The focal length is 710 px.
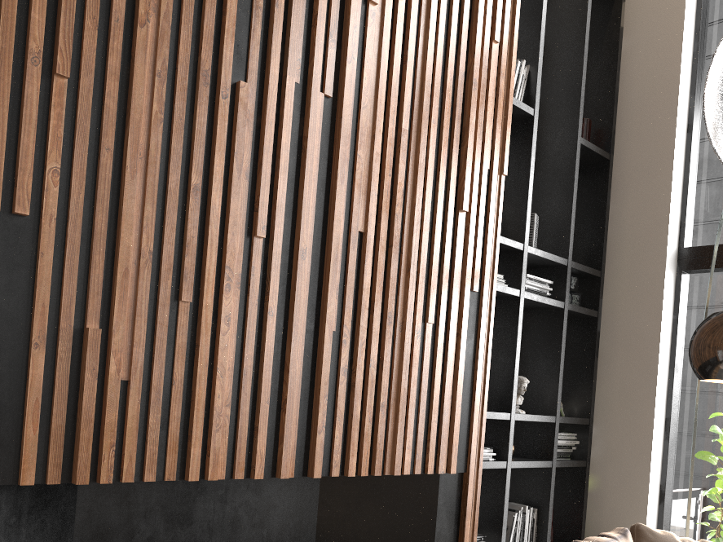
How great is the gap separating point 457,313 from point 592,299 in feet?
5.83

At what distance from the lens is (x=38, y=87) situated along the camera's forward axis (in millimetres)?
2293

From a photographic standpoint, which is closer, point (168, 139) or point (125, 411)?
point (125, 411)

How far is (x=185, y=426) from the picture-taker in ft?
8.38

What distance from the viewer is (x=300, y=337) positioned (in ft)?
9.68

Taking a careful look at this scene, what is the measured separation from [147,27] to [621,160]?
11.9 ft

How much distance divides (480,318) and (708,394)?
1.93 m

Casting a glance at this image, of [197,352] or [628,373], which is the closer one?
[197,352]

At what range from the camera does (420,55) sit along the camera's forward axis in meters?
3.59

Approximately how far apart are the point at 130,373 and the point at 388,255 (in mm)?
1386

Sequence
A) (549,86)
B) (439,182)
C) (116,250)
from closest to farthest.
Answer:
(116,250) < (439,182) < (549,86)

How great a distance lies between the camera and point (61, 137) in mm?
2334

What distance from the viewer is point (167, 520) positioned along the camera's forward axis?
2.94m

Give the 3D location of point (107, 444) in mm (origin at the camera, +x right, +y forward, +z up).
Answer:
(-854, 2312, -577)

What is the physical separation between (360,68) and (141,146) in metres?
1.18

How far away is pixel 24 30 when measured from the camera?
2308 millimetres

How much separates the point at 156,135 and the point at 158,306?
1.93ft

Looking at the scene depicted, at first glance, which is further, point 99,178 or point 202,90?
point 202,90

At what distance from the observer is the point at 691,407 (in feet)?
15.5

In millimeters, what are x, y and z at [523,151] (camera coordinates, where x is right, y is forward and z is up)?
(984, 4548, 712)

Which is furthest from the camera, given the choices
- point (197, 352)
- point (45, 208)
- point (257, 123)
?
point (257, 123)

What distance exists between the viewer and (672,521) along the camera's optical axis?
4637 mm

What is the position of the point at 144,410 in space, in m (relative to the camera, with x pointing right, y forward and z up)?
(-0.76, 2.45, -0.49)
